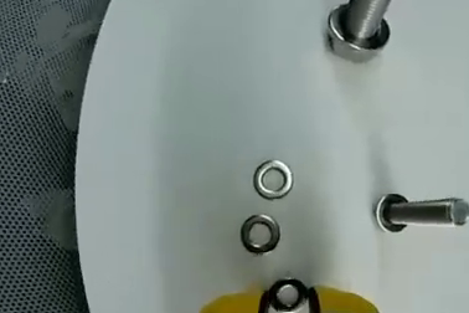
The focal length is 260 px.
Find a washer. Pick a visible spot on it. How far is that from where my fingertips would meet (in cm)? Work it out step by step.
Where the fingertips would meet: pixel (296, 281), depth ≈ 12.8 cm
Washer: pixel (271, 167), depth ≈ 13.4 cm
Ahead = object depth − fingertip depth = 13.4 − 12.8 = 0.6 cm
Right of the fingertips ≈ -1.3 cm
Down from the fingertips ≈ -5.9 cm
Distance = √(ahead² + right² + down²) = √(0.6² + (-1.3)² + (-5.9)²) = 6.1 cm
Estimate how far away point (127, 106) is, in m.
0.14
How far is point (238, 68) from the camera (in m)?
0.14
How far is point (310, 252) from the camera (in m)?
0.13
